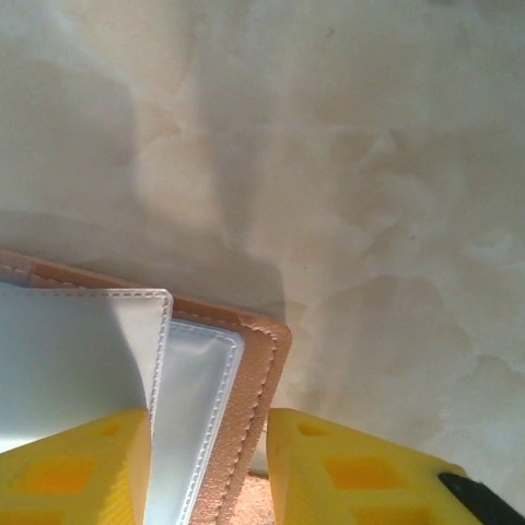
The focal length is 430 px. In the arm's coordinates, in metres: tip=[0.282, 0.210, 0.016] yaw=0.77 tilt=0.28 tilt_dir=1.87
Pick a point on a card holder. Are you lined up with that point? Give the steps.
Card holder: pixel (240, 427)
Where the gripper would land: (207, 417)
Gap right in the picture ~ 0.007 m
Gap up in the picture ~ -0.003 m
Picture right, in the arm's axes = (cos(yaw), sin(yaw)) = (cos(0.77), sin(0.77)) = (0.718, 0.696)
Picture up, in the arm's axes = (-sin(yaw), cos(yaw)) = (-0.696, 0.718)
Move = gap right * picture right + gap up * picture up = 0.007 * (0.718, 0.696) + (-0.003) * (-0.696, 0.718) = (0.007, 0.003) m
Target = tip + move = (0.282, 0.210) + (0.007, 0.003) = (0.289, 0.213) m
Distance to move = sqrt(0.007**2 + 0.003**2) = 0.008 m
Lined up (within 0.02 m)? 0.008 < 0.02, so yes
